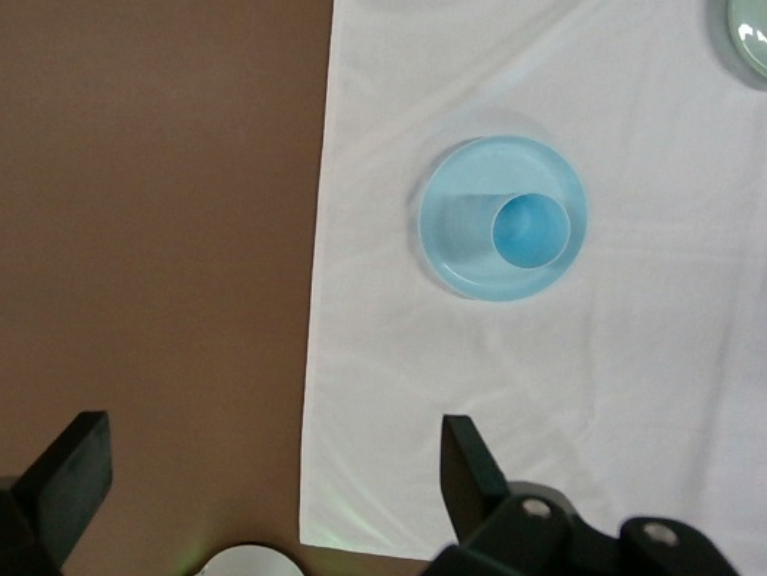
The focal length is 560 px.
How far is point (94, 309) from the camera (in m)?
0.67
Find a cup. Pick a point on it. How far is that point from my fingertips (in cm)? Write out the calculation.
Where the fingertips would meet: at (275, 446), depth ≈ 16.4 cm
Cup: at (527, 231), depth ≈ 60.5 cm
Forward = object depth − fingertip depth = 60.5 − 16.4 = 44.1 cm
Right of the fingertips ≈ 24.4 cm
Down from the fingertips ≈ -6.5 cm
Total distance = √(forward² + right² + down²) = √(44.1² + 24.4² + (-6.5)²) = 50.8 cm
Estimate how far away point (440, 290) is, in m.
0.65
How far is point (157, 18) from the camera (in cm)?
61.1
